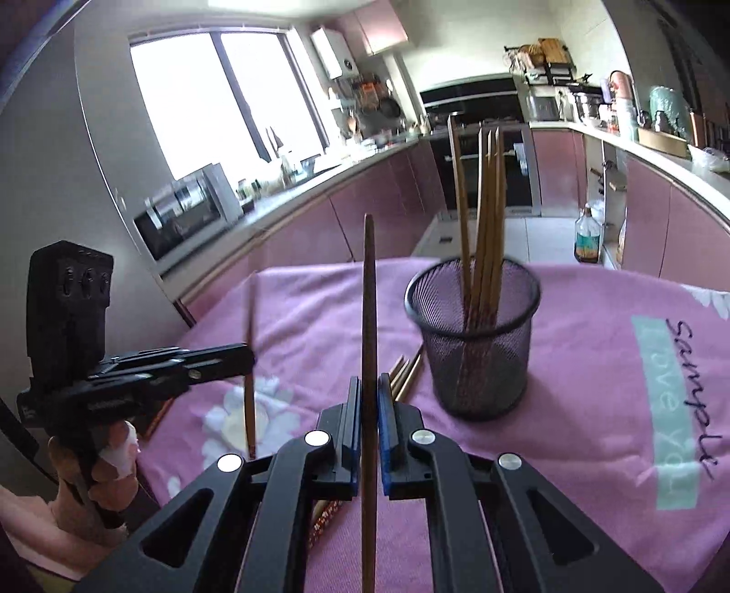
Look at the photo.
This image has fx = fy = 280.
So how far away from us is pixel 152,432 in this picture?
28.5 centimetres.
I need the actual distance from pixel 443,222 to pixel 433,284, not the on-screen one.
227.1 centimetres.
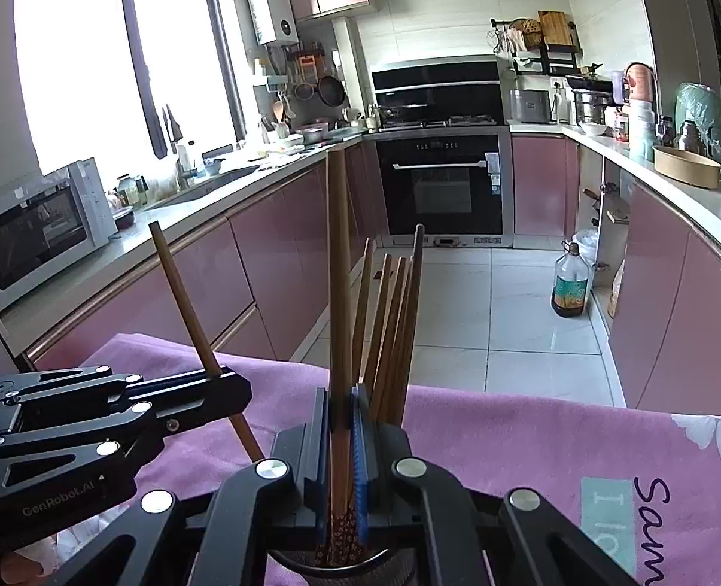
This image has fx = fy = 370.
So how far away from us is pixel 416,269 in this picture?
18.7 centimetres.
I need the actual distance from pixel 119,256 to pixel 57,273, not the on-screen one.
22.3 centimetres.
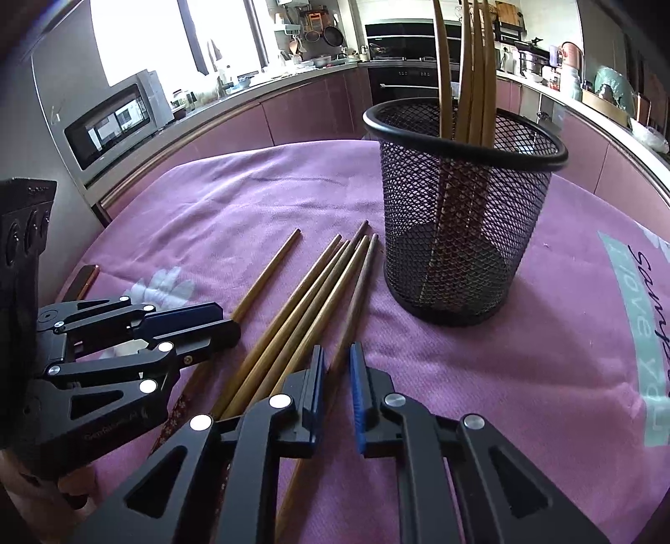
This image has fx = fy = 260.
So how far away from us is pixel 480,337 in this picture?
11.6 centimetres.
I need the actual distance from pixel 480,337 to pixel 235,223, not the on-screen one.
21.1 centimetres.
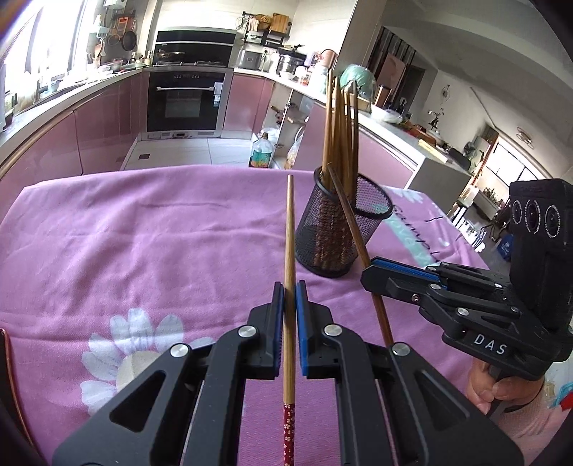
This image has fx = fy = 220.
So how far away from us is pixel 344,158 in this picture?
22.0 centimetres.
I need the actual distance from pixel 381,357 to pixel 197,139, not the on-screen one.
236.2 centimetres.
